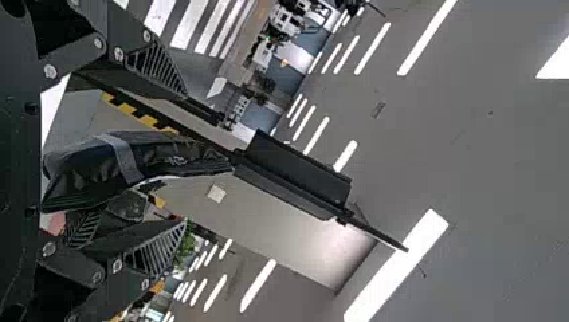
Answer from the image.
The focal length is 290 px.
I'd like to know the distance between the surface at (256, 289) and the surface at (513, 243). A rough figure will do.
About 4.1 meters
If I'm looking through this camera, how far away is the surface at (415, 179)? A rough figure will do.
About 2.6 meters
From the camera, how far is the surface at (219, 57)? A rough figure will do.
About 5.3 meters
What distance separates the surface at (513, 243) from the camera? A rough figure will do.
About 1.6 meters
Can you tell if the surface at (256, 289) is more than 7 meters away from the camera? Reply YES or NO.
NO
